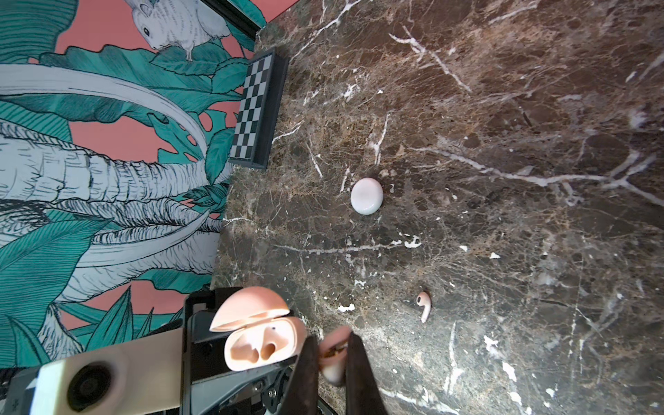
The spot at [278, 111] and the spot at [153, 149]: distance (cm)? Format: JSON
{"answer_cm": 32.3}
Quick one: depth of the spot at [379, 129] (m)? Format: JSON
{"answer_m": 0.347}
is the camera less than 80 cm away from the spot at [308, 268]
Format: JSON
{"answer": true}
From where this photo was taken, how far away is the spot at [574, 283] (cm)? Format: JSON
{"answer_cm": 19.8}
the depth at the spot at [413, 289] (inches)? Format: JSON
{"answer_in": 11.3}
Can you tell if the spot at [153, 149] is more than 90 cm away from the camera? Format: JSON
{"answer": false}
